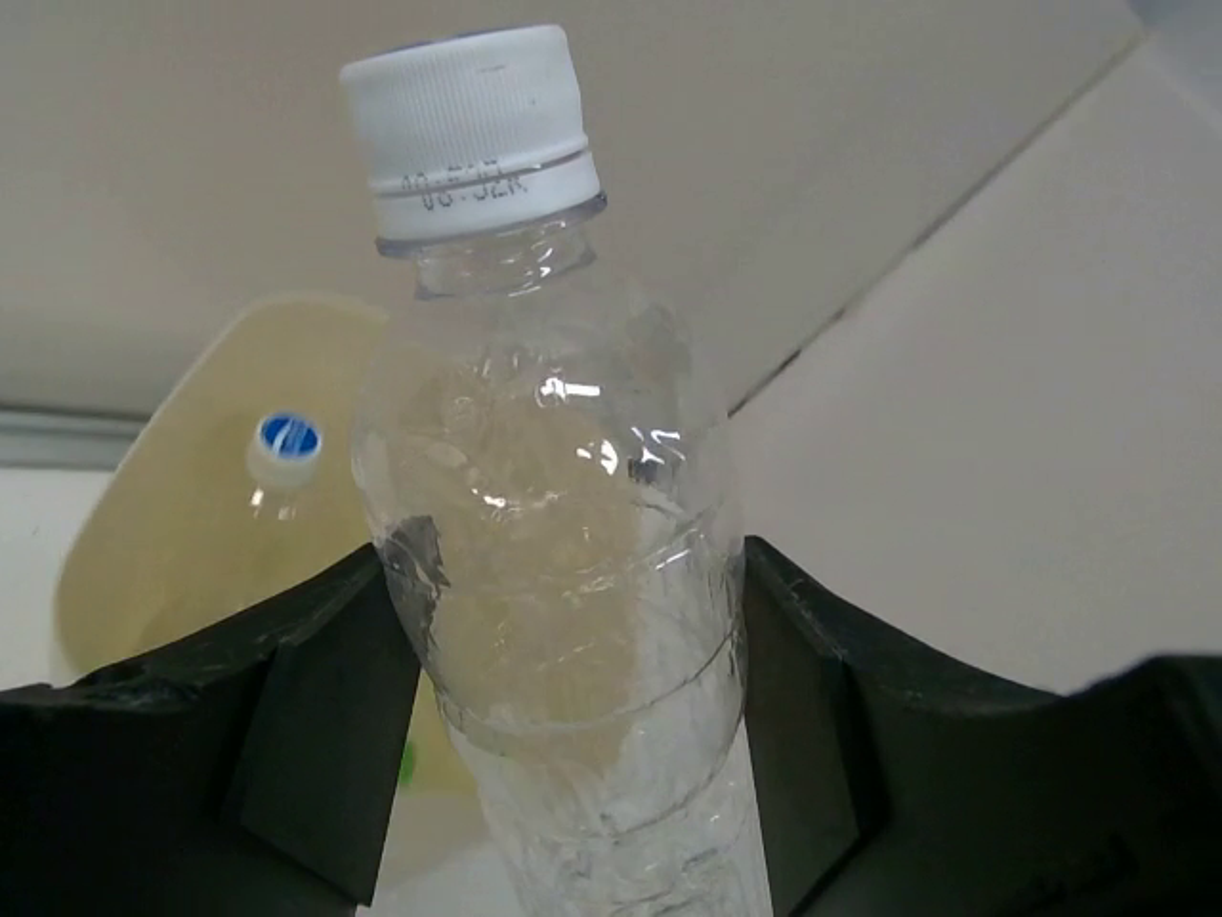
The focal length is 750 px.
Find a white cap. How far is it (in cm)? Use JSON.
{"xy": [472, 138], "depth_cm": 9.4}
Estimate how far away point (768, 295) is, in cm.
63.7
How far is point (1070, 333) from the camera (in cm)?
55.5
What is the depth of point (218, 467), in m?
0.319
